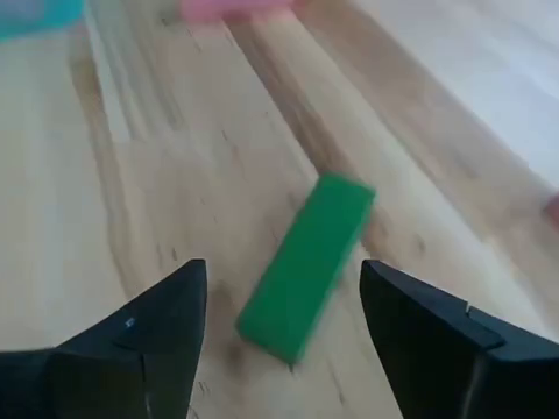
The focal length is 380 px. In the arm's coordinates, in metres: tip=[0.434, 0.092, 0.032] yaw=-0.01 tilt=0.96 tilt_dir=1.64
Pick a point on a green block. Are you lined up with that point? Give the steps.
Green block: pixel (278, 315)
Spot straight below the gripper: (296, 307)
Gap right in the picture ≈ -0.006 m
Gap up in the picture ≈ -0.002 m
Picture right, in the arm's axes = (cos(yaw), sin(yaw)) = (cos(-0.01), sin(-0.01)) = (1.000, -0.010)
Picture up, in the arm's axes = (-sin(yaw), cos(yaw)) = (0.010, 1.000)
Move = gap right × picture right + gap up × picture up = -0.006 × (1.000, -0.010) + (-0.002) × (0.010, 1.000) = (-0.006, -0.002) m
New position = tip + move = (0.434, 0.092) + (-0.006, -0.002) = (0.428, 0.090) m
Distance to move = √((-0.006)² + (-0.002)²) = 0.006 m
Lined up (within 0.02 m)? 0.006 < 0.02, so yes
